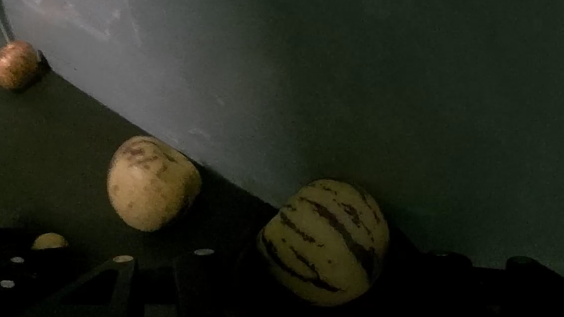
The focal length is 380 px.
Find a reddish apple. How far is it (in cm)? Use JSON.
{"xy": [16, 64], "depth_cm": 32.2}
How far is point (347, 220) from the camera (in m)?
0.12
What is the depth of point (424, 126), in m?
0.13
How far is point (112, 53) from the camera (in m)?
0.23
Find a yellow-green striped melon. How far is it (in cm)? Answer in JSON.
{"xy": [326, 243], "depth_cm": 11.7}
